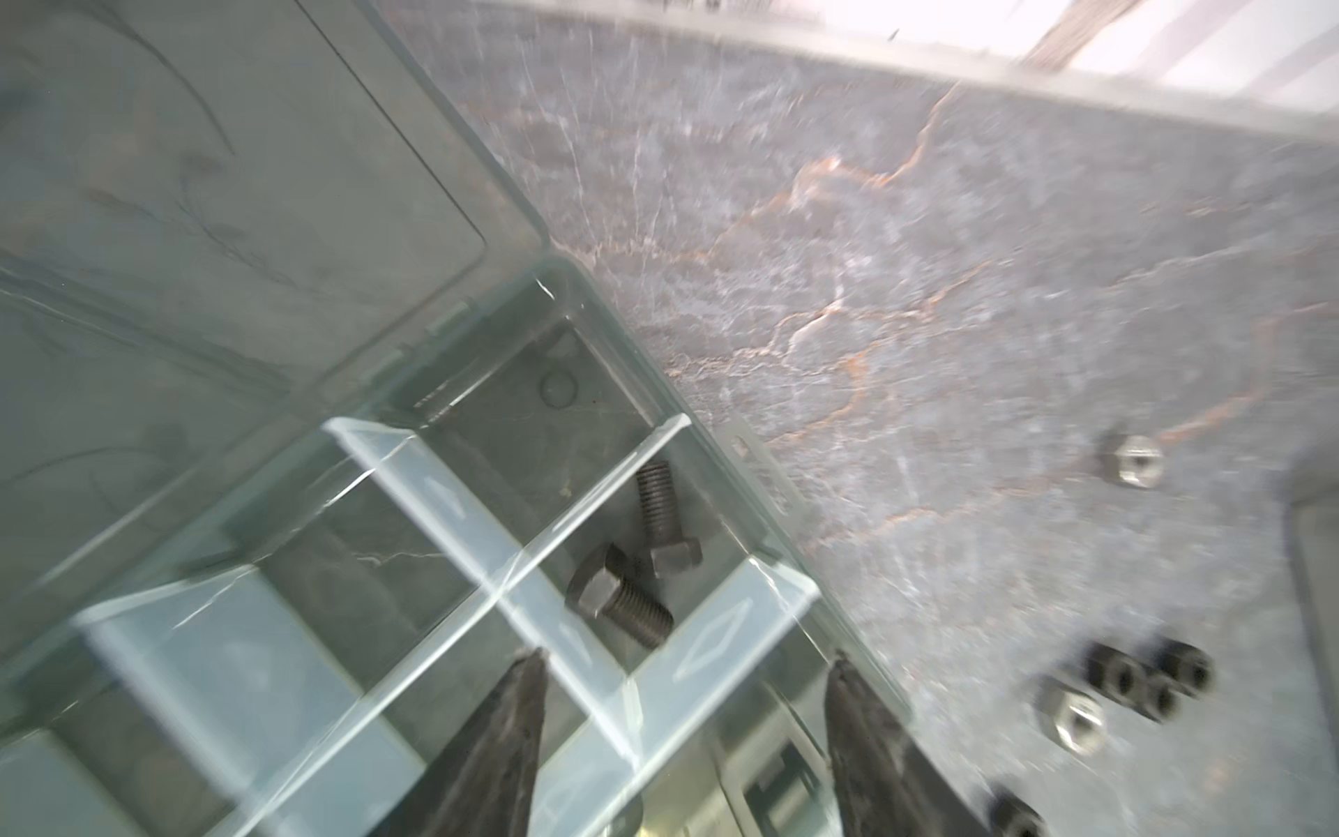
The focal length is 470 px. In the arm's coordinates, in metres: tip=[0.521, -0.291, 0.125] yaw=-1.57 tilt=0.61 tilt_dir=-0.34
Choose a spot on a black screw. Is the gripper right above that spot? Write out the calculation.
Black screw: at (602, 594)
Spot straight below the gripper: (630, 585)
Error right in the image ~ -0.010 m
Error up in the image ~ -0.002 m
Image right, in the arm's axes = (cos(yaw), sin(yaw)) = (cos(-1.57), sin(-1.57)) = (0.001, -1.000)
Image up, in the arm's axes = (-sin(yaw), cos(yaw)) = (1.000, 0.001)
Move = error right * image right + error up * image up = -0.010 * (0.001, -1.000) + (-0.002) * (1.000, 0.001) = (-0.002, 0.010) m
New position = tip + move = (0.521, -0.291) + (-0.002, 0.010) = (0.519, -0.281) m
Length of the move = sqrt((-0.002)**2 + 0.010**2) = 0.010 m
Lined up (within 0.02 m)? 0.010 < 0.02, so yes
